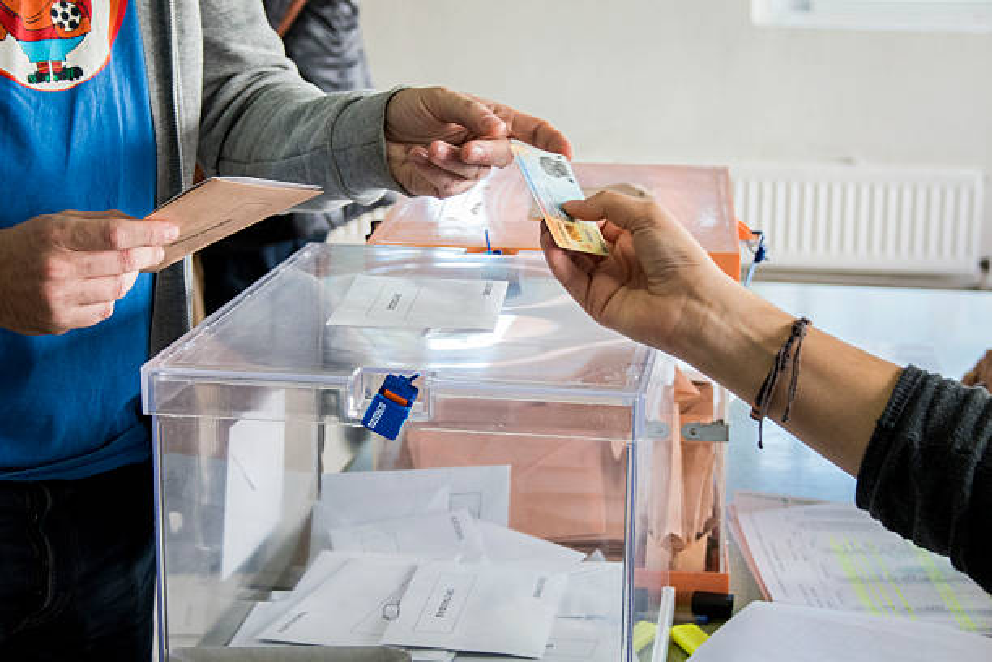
[request] How long is the beaded bracelet at (775,373) in reality in meters? Tell me briefly.
[reply] 0.10m or so.
[request] How far back from the lens is the white paper ballot inside box at (422,490) in meters? Tell me briefly.
[reply] Approximately 1.49m.
[request] Please tell me the depth of the plastic ballot box lid at (522,216) as seen from the camera. Use meters. Tell me briefly.
[reply] It's 1.68m away.
[request] Determine whether the white paper ballot inside box at (422,490) or the plastic ballot box lid at (522,216) is larger by longest dimension. Tell me briefly.
[reply] bigger is the plastic ballot box lid
